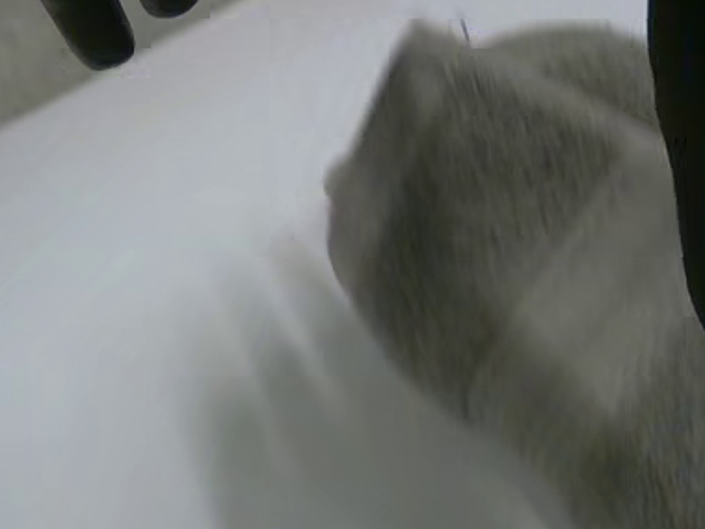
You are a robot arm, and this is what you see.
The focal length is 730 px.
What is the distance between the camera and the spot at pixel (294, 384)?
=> 275 mm
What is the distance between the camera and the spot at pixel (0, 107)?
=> 627 mm
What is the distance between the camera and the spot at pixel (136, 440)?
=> 287 mm
